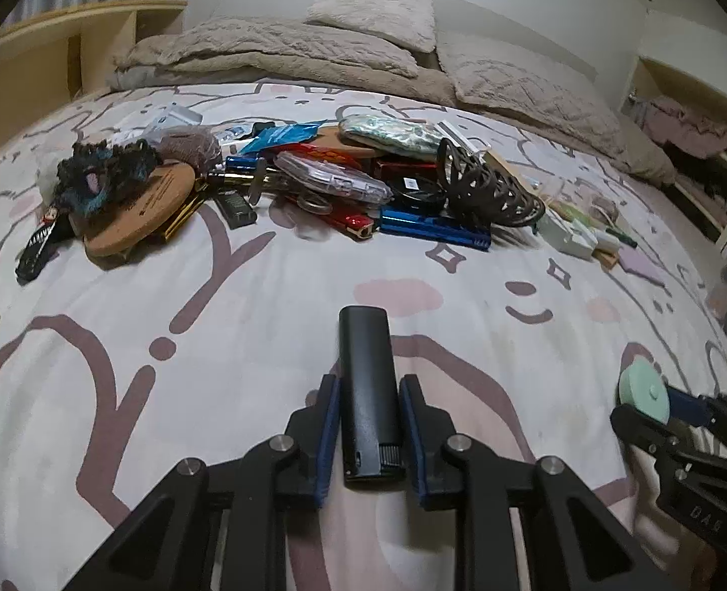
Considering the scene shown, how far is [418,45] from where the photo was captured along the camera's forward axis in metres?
0.662

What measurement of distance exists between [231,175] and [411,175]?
14.8 cm

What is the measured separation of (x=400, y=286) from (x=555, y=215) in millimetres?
196

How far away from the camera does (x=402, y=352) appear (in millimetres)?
137

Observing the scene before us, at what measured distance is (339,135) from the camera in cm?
26.2

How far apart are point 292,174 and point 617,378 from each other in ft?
0.822

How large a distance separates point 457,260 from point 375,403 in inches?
4.75

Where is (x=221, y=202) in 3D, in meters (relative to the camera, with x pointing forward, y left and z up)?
(0.203, 0.105, 0.069)

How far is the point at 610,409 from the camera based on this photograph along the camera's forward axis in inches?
4.86

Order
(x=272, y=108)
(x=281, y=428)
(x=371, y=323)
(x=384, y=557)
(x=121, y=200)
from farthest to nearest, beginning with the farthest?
1. (x=272, y=108)
2. (x=121, y=200)
3. (x=371, y=323)
4. (x=281, y=428)
5. (x=384, y=557)

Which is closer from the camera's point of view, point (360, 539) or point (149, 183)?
point (360, 539)

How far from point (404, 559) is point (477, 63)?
3.237ft

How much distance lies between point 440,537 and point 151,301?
169 millimetres

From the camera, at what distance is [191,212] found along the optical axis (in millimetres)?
196

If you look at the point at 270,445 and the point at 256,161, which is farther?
the point at 256,161

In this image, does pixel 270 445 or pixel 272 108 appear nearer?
pixel 270 445

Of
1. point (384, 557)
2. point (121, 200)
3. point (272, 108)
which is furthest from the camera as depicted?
point (272, 108)

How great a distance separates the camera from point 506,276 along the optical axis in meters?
0.192

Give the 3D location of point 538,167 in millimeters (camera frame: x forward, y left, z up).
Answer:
(431, -295, 220)

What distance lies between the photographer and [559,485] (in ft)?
0.178

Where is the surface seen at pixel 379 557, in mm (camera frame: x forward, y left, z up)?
(75, -5, -86)

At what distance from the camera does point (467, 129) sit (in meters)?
0.487

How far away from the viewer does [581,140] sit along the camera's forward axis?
67.5 centimetres
